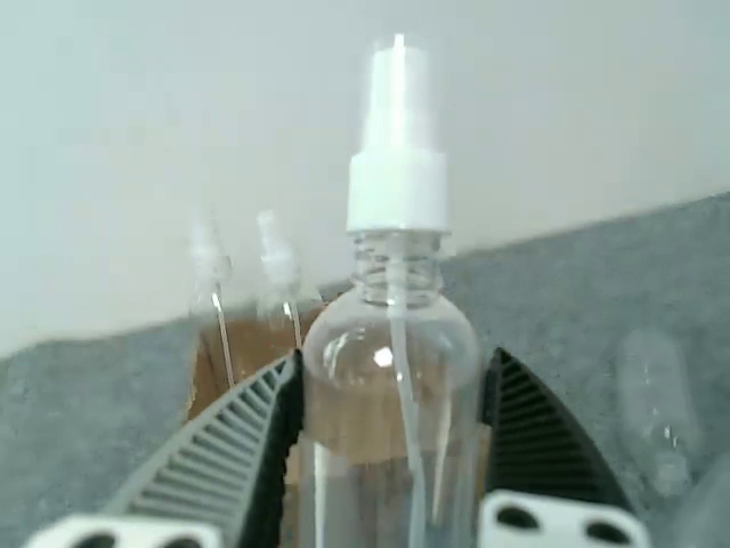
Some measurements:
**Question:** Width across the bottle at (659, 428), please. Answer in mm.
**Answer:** ~51 mm

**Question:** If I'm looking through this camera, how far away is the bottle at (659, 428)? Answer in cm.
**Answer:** ~33.4 cm

